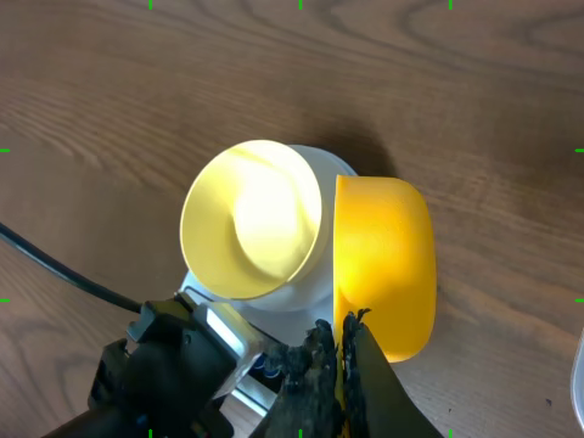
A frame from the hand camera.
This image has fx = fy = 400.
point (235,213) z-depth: 344mm
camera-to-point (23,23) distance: 667mm
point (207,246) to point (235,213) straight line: 38mm
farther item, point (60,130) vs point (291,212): point (60,130)
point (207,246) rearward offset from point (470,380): 48mm
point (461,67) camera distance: 335mm
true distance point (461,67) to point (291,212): 198mm
